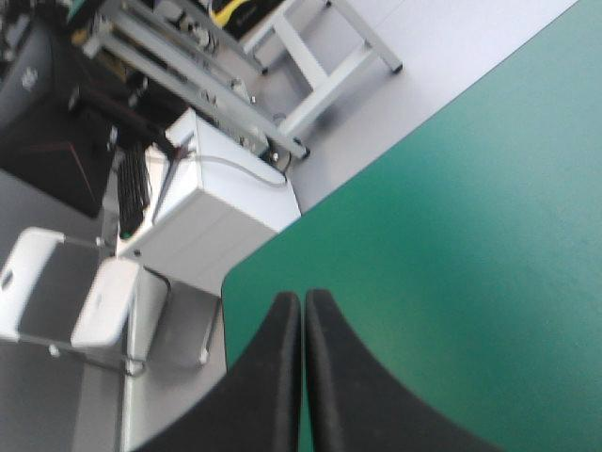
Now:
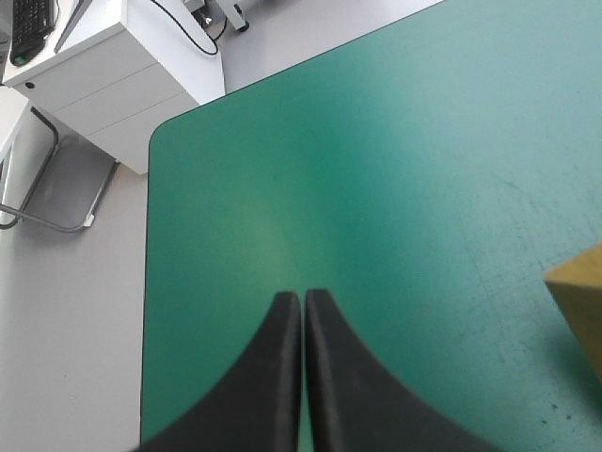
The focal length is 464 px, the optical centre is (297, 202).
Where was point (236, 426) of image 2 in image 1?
on the gripper
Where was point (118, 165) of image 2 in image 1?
[221, 300]
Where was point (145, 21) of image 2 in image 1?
[218, 177]
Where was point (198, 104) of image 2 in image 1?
[276, 231]
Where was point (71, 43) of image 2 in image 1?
[164, 213]
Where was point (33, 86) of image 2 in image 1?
[139, 253]
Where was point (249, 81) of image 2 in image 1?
[319, 200]
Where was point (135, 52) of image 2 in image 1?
[214, 205]
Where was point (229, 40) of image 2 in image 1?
[297, 167]
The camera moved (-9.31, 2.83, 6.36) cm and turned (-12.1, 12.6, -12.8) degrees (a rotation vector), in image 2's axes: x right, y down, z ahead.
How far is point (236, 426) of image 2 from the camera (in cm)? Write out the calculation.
Same point in image 1: it moves with the camera, so can't triangulate
Depth ≈ 6.3 cm
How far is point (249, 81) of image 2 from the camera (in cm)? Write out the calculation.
Same point in image 1: (319, 200)
Lens distortion: small
With the camera's turn undone = (319, 200) rotated by (12.1, -12.6, 12.8) degrees = (227, 94)
Shift in x = 227 − 249 = -22 px
Pixels from centre = 227 − 297 = -70 px
Depth = (focal length × move right − pixels from centre × move ahead) / shift = (464 × (-9.31) − (-70) × 6.36) / (-22) = (-4319.84 − (-445.2)) / (-22) = -3874.64 / (-22) = 176.1 cm
